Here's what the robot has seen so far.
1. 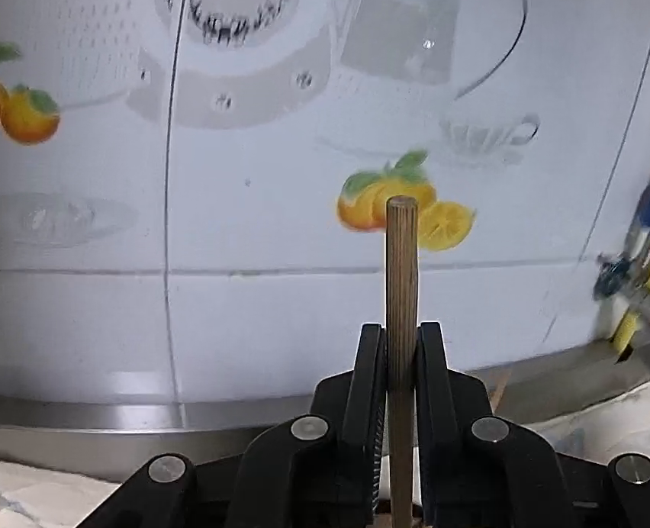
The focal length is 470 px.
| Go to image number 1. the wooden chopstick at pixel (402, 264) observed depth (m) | 0.11 |
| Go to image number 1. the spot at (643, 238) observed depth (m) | 0.38 |
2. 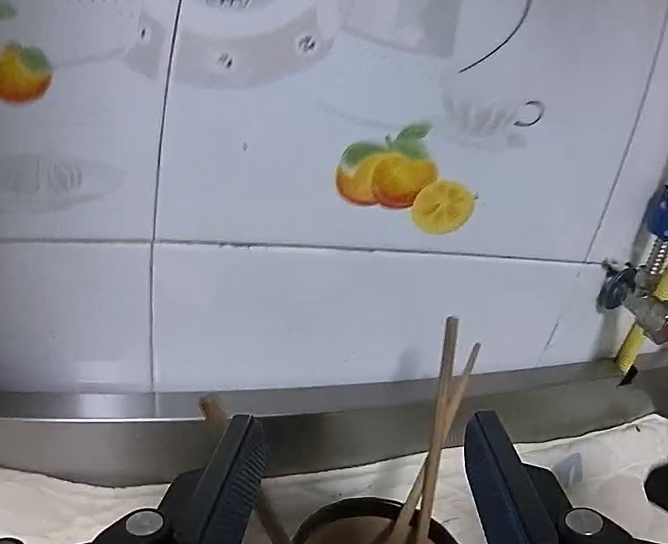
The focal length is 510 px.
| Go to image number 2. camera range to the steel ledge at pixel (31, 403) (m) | 0.28 |
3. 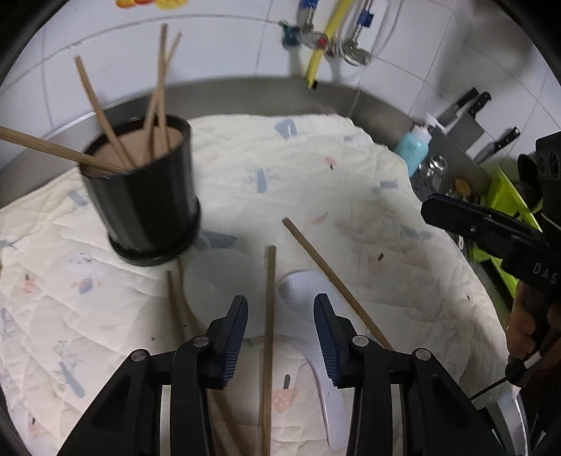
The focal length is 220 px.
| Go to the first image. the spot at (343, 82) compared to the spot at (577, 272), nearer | spot at (343, 82) |
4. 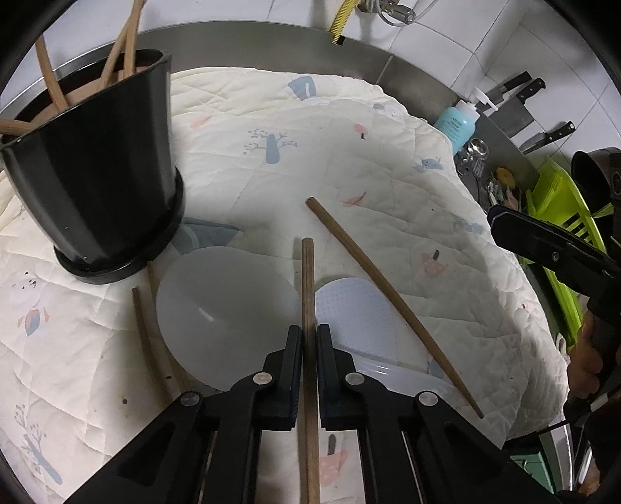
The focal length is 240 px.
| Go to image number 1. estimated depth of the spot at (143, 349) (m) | 0.29 |
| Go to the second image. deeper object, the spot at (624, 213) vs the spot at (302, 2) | spot at (624, 213) |
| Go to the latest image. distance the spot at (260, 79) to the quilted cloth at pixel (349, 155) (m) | 0.15 |
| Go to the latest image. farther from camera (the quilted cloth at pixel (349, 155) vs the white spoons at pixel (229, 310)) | quilted cloth |
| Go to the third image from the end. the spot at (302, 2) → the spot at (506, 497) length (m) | 0.24 |
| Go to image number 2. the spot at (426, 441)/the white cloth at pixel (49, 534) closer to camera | white cloth at pixel (49, 534) |
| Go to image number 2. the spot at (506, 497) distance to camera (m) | 0.08 |
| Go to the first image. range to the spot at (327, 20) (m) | 0.22 |
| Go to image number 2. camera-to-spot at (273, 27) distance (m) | 0.23 |
